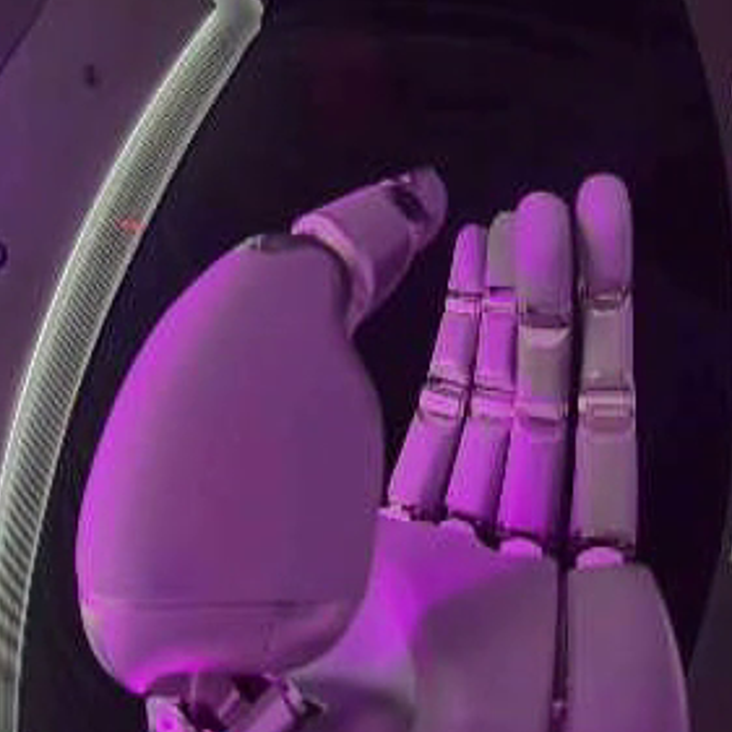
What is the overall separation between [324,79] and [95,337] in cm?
116.3

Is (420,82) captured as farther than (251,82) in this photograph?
No

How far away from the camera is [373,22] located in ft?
3.03

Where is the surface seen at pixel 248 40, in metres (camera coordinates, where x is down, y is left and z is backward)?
(-1.112, 0.518, -1.217)

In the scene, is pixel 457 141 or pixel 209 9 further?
pixel 209 9

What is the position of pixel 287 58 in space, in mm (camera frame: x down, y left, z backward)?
(-881, 289, -1064)

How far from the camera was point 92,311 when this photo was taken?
3.723 ft

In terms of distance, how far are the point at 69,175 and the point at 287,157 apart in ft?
2.85

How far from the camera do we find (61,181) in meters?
0.94

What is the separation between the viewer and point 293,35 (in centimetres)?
108.6

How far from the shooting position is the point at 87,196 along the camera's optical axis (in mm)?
1037

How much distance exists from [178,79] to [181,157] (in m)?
0.26

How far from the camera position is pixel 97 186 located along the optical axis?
3.453ft

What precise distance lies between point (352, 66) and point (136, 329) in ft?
3.31

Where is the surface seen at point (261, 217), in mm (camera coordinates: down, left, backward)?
(-335, 299, -946)

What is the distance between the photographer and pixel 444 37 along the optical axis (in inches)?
31.58

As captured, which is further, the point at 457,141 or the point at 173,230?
the point at 173,230

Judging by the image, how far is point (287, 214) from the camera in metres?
0.91

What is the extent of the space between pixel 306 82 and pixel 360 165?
0.41m

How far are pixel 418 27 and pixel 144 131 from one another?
1050 mm

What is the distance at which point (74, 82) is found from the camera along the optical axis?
83.6 centimetres
